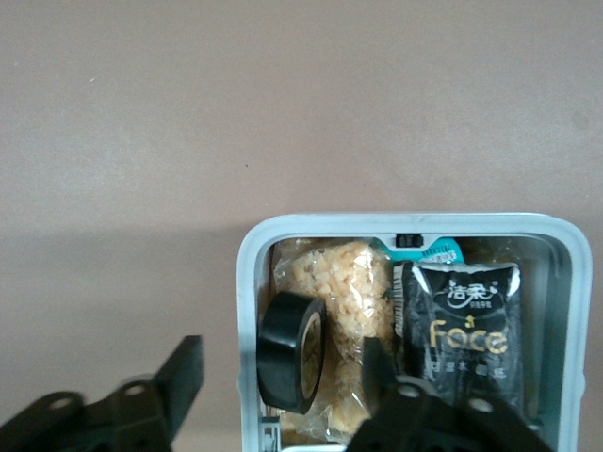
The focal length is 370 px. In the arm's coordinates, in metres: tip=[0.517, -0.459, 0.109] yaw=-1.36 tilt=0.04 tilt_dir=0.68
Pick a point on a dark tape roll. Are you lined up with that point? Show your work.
Dark tape roll: at (292, 330)
Going straight down, the gripper lands at: (281, 368)
Gap right in the image ≈ 0.005 m
Gap up in the image ≈ 0.019 m
Image right, in the arm's axes = (cos(yaw), sin(yaw)) = (cos(-1.36), sin(-1.36)) = (0.209, -0.978)
Image up, in the arm's axes = (-sin(yaw), cos(yaw)) = (0.978, 0.209)
Move = gap right · image right + gap up · image up = 0.005 · (0.209, -0.978) + 0.019 · (0.978, 0.209) = (0.020, -0.001) m
New position = tip + move = (0.517, -0.459) + (0.020, -0.001) = (0.537, -0.460) m
Distance to move = √(0.020² + (-0.001)²) = 0.02002 m
Lined up (within 0.02 m)? 0.02002 ≥ 0.02, so no
